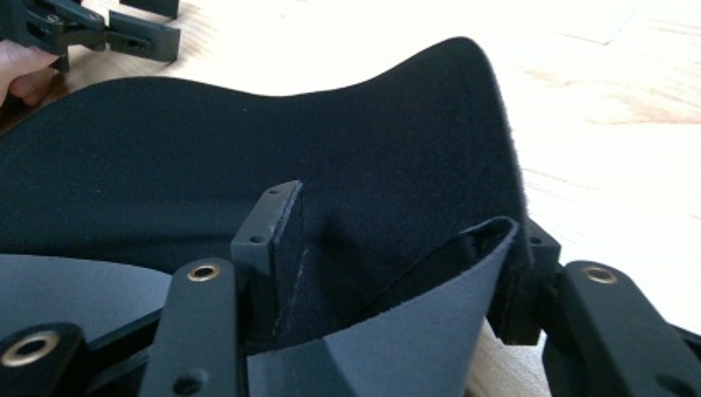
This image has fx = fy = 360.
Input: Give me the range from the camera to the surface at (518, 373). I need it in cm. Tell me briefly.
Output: Looks like 10.4 cm.
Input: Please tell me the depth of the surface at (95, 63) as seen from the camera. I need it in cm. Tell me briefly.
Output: 28.4 cm from the camera.
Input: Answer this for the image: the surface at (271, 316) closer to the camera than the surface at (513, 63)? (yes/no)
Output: Yes.
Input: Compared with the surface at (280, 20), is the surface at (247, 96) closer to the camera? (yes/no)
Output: Yes.
